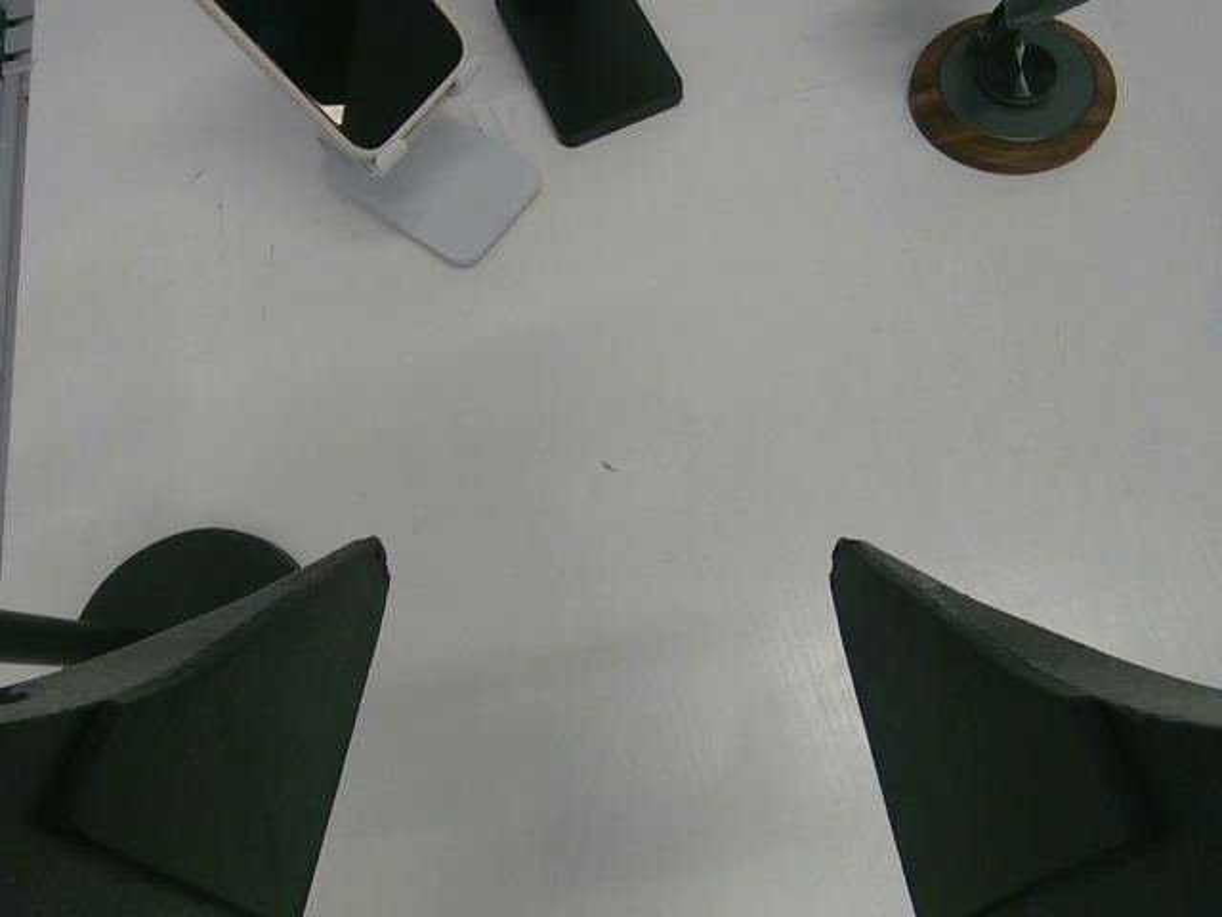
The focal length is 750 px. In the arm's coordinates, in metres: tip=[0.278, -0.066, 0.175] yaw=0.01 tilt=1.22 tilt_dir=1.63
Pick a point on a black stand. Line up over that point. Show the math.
Black stand: pixel (592, 67)
Going straight down, the gripper lands at: (660, 643)
Offset right in the image ≈ -0.029 m
Offset up in the image ≈ 0.294 m
Image right, in the arm's axes = (cos(yaw), sin(yaw)) = (cos(0.01), sin(0.01)) = (1.000, 0.010)
Image up, in the arm's axes = (-sin(yaw), cos(yaw)) = (-0.010, 1.000)
Move = offset right × image right + offset up × image up = -0.029 × (1.000, 0.010) + 0.294 × (-0.010, 1.000) = (-0.032, 0.294) m
Target = tip + move = (0.278, -0.066) + (-0.032, 0.294) = (0.246, 0.228) m
Distance to move = √((-0.032)² + 0.294²) = 0.296 m
Lined up before the move (within 0.02 m)? 0.296 ≥ 0.02, so no
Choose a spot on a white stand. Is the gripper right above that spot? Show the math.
White stand: pixel (455, 191)
Going straight down, the gripper lands at: (660, 643)
Offset right in the image ≈ -0.100 m
Offset up in the image ≈ 0.225 m
Image right, in the arm's axes = (cos(yaw), sin(yaw)) = (cos(0.01), sin(0.01)) = (1.000, 0.010)
Image up, in the arm's axes = (-sin(yaw), cos(yaw)) = (-0.010, 1.000)
Move = offset right × image right + offset up × image up = -0.100 × (1.000, 0.010) + 0.225 × (-0.010, 1.000) = (-0.102, 0.224) m
Target = tip + move = (0.278, -0.066) + (-0.102, 0.224) = (0.176, 0.158) m
Distance to move = √((-0.102)² + 0.224²) = 0.246 m
Lined up (within 0.02 m)? 0.246 ≥ 0.02, so no
